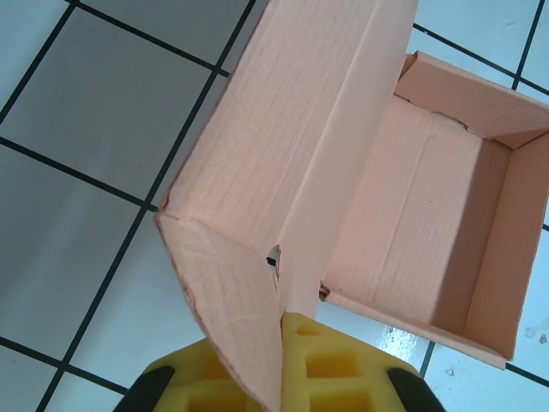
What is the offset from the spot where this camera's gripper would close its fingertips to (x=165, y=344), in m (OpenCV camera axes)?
(-0.063, 0.045, 0.102)

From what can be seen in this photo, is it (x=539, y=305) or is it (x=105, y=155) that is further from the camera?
(x=539, y=305)

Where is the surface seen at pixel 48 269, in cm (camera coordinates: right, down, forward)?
(-12.9, 3.5, 19.3)

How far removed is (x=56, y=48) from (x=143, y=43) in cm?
5.3

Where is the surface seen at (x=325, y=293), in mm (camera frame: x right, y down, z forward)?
(27, 45, 177)

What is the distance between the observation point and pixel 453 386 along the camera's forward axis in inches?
8.43

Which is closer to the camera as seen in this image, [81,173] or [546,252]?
[81,173]

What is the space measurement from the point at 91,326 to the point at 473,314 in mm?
233

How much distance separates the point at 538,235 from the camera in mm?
196

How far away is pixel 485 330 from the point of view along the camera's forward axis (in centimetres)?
20.2

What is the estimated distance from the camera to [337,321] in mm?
210

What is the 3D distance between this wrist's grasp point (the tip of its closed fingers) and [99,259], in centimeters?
14.6

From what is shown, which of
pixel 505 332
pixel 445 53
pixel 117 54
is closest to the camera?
pixel 505 332

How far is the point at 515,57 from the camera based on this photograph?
0.839 ft

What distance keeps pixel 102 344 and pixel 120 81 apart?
15.9cm

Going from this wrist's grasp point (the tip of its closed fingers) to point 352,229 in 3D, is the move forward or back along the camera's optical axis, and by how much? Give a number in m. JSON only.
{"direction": "forward", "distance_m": 0.125}

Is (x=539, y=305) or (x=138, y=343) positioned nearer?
(x=138, y=343)

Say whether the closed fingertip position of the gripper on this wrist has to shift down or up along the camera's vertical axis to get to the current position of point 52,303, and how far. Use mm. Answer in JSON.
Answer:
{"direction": "down", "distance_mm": 20}

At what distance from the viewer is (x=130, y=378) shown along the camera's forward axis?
0.191 m

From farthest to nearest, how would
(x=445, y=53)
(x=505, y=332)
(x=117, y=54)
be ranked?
1. (x=445, y=53)
2. (x=117, y=54)
3. (x=505, y=332)

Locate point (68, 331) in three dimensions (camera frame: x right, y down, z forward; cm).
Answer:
(-11.6, 7.0, 19.0)

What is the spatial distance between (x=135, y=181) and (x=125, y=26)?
4.10 inches

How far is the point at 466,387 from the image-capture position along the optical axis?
21.5 cm

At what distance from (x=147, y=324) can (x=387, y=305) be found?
0.146 metres

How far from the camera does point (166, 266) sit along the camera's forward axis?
0.202 metres

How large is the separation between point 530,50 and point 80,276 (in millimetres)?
355

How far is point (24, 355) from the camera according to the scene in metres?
0.186
